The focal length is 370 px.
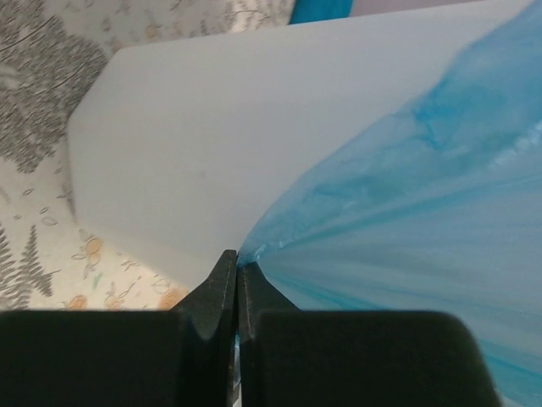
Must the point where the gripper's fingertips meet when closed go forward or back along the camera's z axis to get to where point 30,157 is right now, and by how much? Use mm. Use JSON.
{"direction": "forward", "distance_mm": 41}

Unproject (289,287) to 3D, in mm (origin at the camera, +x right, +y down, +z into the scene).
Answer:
(7, 33, 143)

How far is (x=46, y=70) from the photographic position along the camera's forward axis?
0.619 ft

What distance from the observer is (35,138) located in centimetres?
19.0

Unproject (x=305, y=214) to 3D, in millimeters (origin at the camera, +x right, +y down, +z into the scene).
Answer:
(14, 5, 149)

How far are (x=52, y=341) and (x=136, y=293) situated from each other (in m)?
0.29

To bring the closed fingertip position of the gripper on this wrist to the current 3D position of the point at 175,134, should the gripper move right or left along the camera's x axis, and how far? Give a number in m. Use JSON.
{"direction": "left", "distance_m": 0.033}

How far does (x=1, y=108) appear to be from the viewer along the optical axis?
0.17 m

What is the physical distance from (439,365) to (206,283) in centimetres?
7.8

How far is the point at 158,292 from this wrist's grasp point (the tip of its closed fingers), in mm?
206

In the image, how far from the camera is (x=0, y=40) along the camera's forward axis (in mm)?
165

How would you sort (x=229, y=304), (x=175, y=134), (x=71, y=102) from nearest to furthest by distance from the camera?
(x=229, y=304) < (x=175, y=134) < (x=71, y=102)

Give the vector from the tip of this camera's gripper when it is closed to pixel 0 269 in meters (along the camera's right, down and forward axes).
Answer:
(-0.133, 0.015, 0.036)

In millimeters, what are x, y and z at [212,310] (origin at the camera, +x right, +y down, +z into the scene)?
(-13, 24, 82)

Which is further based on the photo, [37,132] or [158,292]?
[158,292]

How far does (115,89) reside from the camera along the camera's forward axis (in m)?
0.20

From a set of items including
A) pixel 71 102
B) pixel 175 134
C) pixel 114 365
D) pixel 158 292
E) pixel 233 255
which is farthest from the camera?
pixel 158 292

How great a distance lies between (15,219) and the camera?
187mm

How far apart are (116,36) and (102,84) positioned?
0.04 m

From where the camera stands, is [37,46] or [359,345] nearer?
[359,345]

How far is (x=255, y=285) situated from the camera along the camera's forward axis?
101 millimetres

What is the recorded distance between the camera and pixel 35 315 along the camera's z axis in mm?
32

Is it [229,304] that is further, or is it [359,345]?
[229,304]

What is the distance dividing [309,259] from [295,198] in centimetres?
2.5

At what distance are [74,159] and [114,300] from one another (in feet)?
0.39

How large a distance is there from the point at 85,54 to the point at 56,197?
0.09 metres

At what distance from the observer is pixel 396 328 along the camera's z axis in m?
0.03
